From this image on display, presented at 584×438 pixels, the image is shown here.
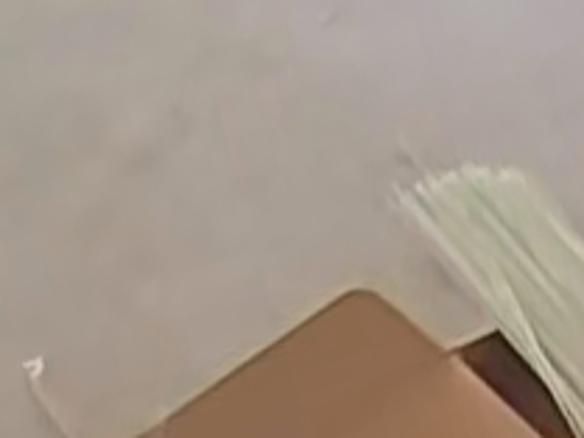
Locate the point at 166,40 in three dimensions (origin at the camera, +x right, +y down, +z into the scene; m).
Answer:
(-0.111, -0.159, 1.579)

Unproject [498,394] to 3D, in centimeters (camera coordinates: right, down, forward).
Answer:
(13.1, 11.2, 112.2)

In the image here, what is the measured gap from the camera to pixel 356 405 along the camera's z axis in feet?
3.594

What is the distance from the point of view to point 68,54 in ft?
5.092

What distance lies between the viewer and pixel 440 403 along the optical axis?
1114mm

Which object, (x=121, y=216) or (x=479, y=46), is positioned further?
(x=479, y=46)

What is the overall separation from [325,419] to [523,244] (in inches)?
8.05

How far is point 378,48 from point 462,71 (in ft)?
0.249

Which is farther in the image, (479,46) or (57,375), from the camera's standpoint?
(479,46)

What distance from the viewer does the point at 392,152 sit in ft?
4.585

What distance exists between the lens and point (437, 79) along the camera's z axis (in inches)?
56.96

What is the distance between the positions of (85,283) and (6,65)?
323mm

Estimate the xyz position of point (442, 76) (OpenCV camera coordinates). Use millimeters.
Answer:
(124, -117, 1448)

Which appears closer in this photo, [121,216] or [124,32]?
[121,216]

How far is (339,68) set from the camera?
146.1 cm

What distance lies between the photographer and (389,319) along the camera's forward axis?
1131 millimetres

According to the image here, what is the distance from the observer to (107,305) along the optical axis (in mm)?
1271

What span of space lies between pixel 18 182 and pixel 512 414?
1.433 feet

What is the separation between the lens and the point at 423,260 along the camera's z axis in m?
1.359

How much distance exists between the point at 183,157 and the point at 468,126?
0.799 ft

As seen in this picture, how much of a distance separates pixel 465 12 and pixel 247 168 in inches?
10.71
